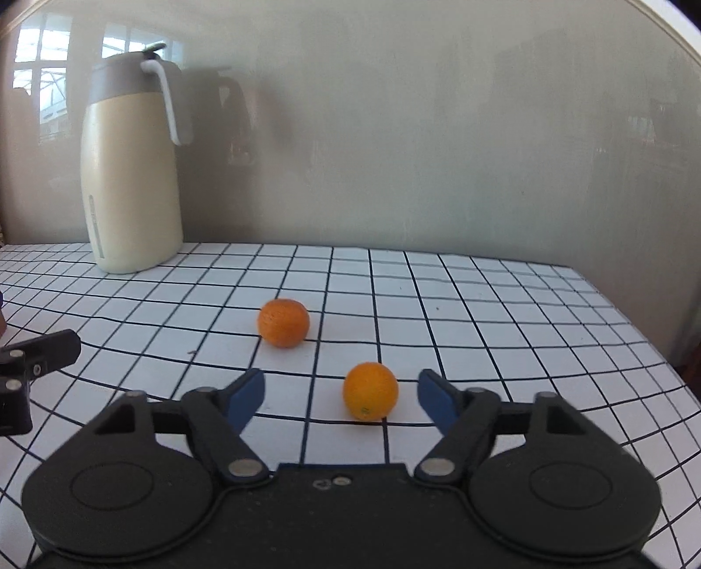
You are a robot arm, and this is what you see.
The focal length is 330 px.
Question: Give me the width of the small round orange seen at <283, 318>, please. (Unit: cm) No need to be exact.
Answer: 4 cm

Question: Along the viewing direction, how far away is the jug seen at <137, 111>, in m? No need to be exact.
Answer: 0.27 m

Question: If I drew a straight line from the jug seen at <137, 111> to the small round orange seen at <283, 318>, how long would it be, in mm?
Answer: 291 mm

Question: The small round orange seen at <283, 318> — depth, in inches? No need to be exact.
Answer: 9 in

